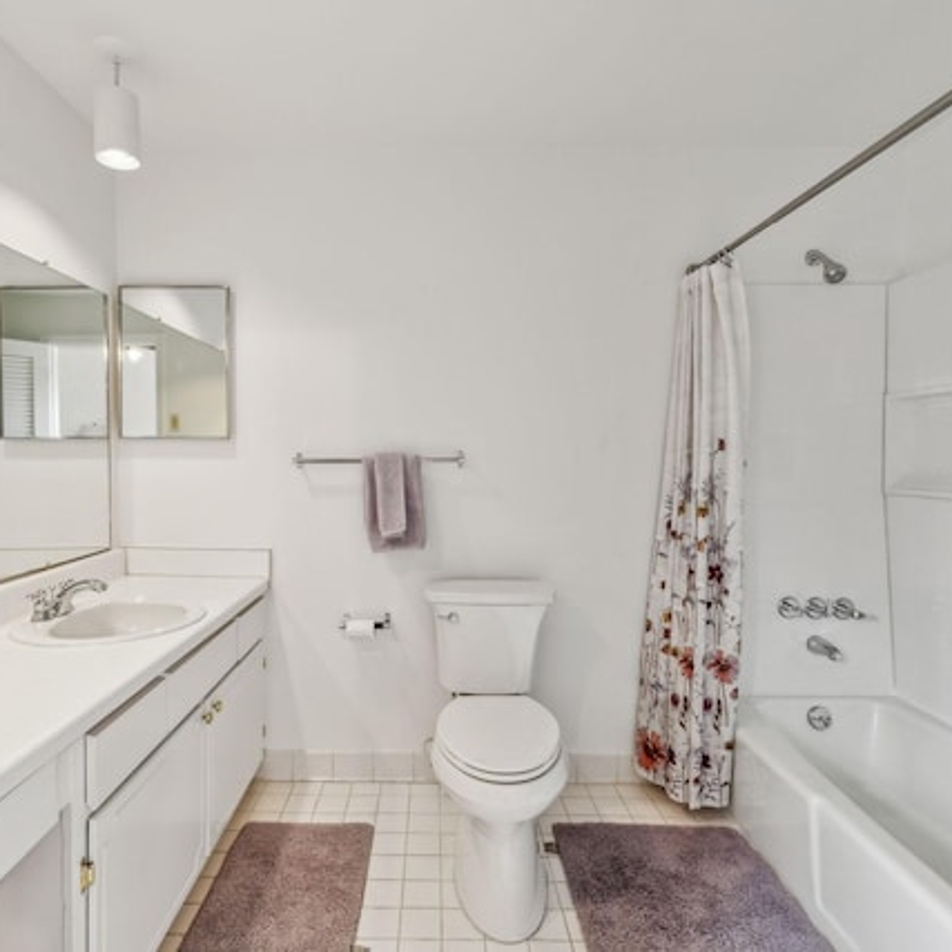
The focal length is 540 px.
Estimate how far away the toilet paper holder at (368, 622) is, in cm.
203.1
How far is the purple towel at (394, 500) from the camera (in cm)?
195.2
